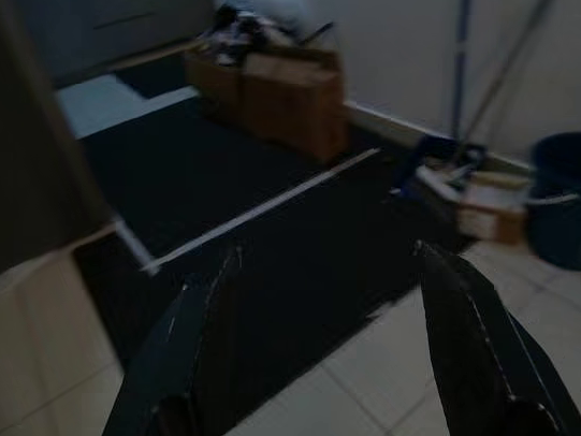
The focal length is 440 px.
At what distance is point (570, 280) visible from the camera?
1033mm

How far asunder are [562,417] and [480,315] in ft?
0.061

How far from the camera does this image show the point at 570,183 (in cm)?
94.2

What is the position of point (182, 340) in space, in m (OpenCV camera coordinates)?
(-0.019, 0.021, 0.076)

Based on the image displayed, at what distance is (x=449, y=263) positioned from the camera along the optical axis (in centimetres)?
9.7

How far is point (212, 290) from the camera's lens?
3.41 inches

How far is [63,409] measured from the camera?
968 mm

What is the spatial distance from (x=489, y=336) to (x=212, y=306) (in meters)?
0.050

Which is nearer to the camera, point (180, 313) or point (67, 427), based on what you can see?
point (180, 313)

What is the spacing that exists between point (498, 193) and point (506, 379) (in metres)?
1.206

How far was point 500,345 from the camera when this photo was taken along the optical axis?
0.243 ft

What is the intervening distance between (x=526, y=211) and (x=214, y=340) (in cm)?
119.0

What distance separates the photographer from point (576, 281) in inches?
40.45

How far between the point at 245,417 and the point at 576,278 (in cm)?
82.3

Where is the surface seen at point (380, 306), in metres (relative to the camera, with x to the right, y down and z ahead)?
(0.216, 0.212, 1.055)

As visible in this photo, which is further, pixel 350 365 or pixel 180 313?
pixel 350 365

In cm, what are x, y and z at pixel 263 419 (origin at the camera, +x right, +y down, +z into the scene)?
(-5.4, 40.7, 89.6)

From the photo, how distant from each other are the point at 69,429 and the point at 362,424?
61.1 cm

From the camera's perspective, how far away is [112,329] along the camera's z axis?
1.122 metres

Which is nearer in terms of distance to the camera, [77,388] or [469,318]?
[469,318]

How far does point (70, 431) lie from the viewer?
3.048 ft
